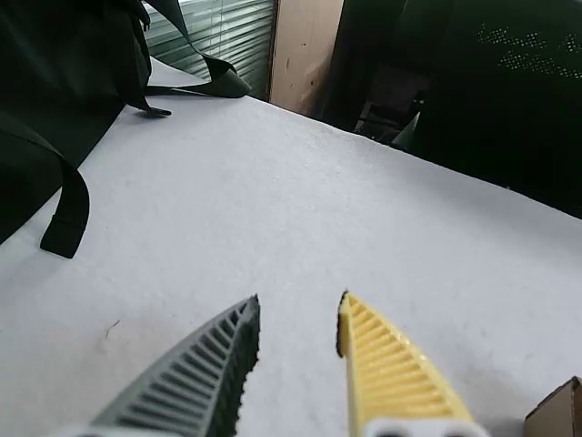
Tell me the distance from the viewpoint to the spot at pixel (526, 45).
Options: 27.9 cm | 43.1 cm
43.1 cm
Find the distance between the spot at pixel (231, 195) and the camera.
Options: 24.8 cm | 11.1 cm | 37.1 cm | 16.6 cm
37.1 cm
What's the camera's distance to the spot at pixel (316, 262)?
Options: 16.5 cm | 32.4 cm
32.4 cm
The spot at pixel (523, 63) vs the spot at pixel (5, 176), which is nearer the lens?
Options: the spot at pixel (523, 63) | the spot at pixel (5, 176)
the spot at pixel (5, 176)
